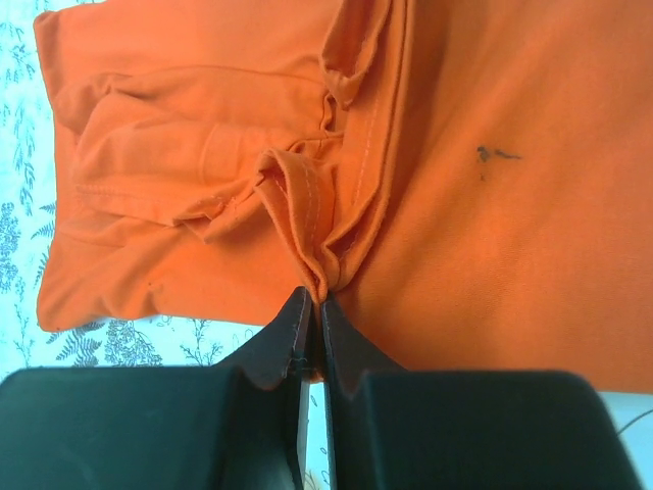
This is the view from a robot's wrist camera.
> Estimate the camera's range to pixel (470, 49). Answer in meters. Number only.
0.147
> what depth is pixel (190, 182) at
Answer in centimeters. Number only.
21.7
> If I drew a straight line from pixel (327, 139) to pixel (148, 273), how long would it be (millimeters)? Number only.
139
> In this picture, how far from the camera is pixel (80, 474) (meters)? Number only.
0.028
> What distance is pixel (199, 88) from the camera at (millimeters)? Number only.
231
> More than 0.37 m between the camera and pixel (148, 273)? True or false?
False.
